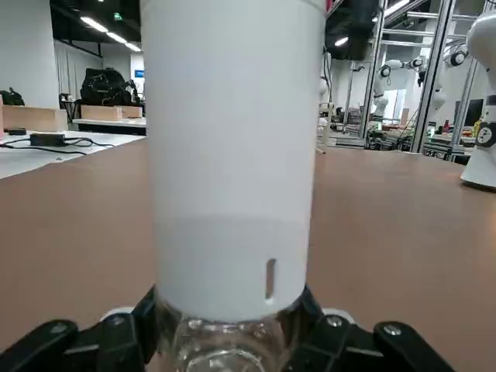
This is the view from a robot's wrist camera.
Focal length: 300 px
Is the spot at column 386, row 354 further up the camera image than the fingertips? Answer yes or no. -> No.
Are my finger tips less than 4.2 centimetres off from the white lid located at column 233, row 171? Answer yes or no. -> No.
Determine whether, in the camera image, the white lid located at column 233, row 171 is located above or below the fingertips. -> Above.
